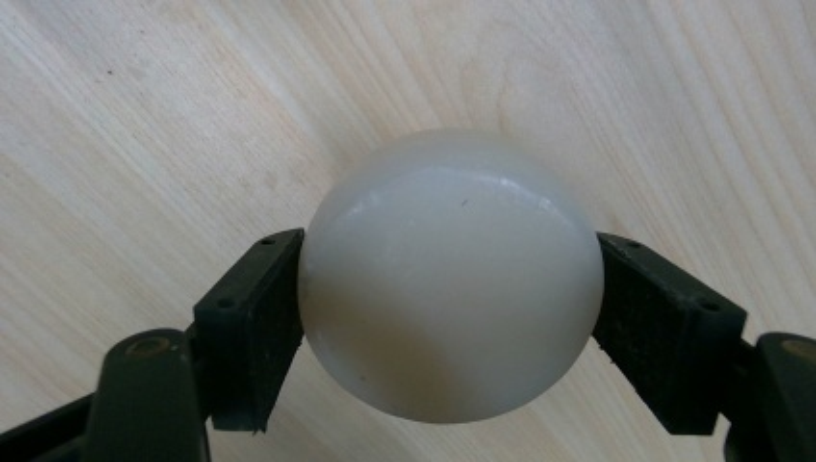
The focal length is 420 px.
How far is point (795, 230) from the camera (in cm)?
16.1
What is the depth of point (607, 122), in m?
0.144
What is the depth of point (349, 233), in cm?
7.7
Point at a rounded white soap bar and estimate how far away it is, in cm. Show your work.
Pixel: (451, 282)
Endpoints: (337, 378), (559, 184)
Apparent size = sqrt((559 - 337)^2 + (378 - 184)^2) = 295 px
True size ≈ 5.9 cm
Distance = focal length * true size / apparent size = 420 * 5.9 / 295 = 8.4 cm
